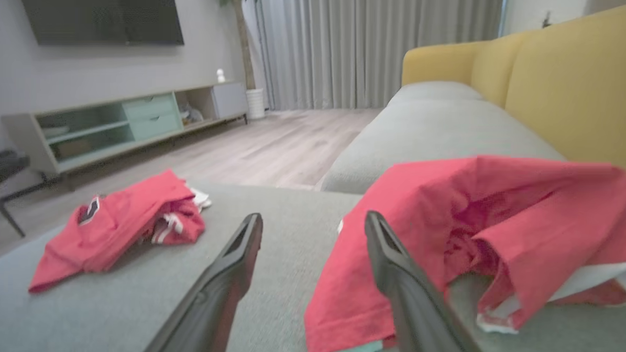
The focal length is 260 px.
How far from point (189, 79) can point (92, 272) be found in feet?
9.61

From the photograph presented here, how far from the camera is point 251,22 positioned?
3.66 metres

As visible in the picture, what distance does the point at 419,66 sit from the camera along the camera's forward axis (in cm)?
260.4

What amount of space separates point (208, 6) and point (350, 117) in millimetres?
1979

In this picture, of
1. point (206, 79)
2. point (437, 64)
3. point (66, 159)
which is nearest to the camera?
point (66, 159)

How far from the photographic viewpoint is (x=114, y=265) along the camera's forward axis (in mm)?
289

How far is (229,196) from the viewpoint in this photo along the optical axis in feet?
1.47

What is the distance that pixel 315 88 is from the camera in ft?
12.33

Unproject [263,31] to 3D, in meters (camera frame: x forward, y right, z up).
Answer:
(3.732, -0.682, 1.996)

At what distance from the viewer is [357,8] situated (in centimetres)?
324.6

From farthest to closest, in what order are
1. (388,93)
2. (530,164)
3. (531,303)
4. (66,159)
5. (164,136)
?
(388,93), (164,136), (66,159), (530,164), (531,303)

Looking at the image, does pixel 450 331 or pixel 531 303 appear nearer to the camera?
pixel 450 331

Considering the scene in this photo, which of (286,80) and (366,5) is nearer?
(366,5)

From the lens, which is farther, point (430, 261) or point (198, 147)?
point (198, 147)

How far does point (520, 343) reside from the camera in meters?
0.17

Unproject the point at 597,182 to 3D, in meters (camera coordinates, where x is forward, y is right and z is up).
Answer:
(0.183, 0.209, -0.004)

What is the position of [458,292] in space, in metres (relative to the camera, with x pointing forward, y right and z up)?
(0.211, 0.124, -0.099)

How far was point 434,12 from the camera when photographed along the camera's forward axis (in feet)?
9.81

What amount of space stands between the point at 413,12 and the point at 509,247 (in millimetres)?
3605

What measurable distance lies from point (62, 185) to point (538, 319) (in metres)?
2.45

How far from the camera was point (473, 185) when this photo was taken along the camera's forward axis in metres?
0.20

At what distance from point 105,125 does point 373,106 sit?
2.93m

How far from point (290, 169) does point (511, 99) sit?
1175 mm
